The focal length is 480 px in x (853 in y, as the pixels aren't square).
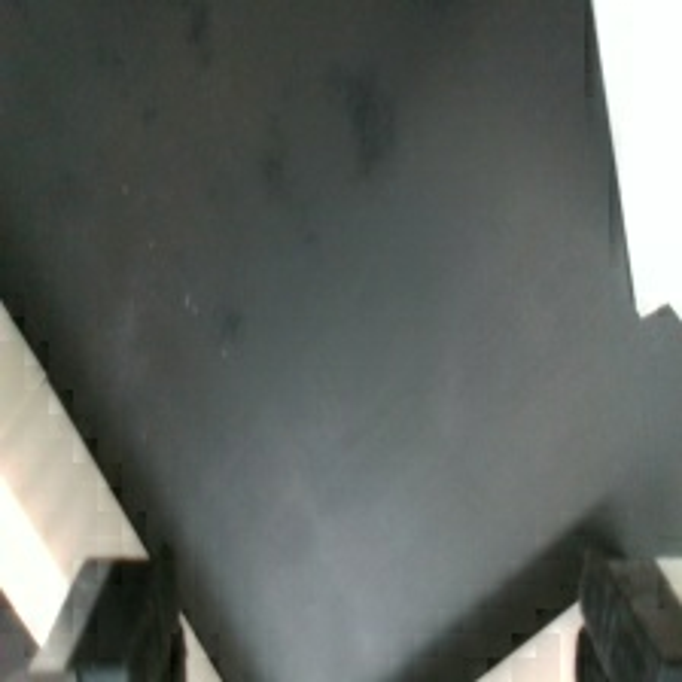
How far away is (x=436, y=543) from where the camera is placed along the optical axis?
18.1 centimetres

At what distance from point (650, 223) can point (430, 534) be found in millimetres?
92

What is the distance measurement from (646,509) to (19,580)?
8.55 inches

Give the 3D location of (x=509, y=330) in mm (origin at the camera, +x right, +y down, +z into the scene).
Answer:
(54, -1, 159)

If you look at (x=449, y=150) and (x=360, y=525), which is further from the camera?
(x=360, y=525)

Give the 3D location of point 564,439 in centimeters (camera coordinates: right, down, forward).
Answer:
(7.6, 2.0, 16.7)

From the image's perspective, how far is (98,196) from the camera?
16.0cm

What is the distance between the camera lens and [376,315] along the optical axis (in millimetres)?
162

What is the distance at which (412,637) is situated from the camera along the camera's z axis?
0.630ft

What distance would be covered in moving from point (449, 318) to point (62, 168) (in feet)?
0.428

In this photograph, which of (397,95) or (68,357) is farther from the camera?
(68,357)

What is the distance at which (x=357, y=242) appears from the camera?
0.156 metres

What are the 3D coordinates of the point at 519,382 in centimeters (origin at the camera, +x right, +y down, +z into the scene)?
(5.9, 0.9, 16.3)

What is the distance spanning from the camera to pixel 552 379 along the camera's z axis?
162 millimetres

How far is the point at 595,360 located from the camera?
0.159 m

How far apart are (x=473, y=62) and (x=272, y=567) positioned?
12.7 centimetres

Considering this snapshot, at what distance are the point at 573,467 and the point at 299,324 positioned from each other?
0.327 ft

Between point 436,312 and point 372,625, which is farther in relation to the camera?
point 372,625

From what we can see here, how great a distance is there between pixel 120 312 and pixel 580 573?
6.87 inches

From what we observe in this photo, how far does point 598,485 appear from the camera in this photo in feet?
0.557

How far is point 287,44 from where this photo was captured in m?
0.144
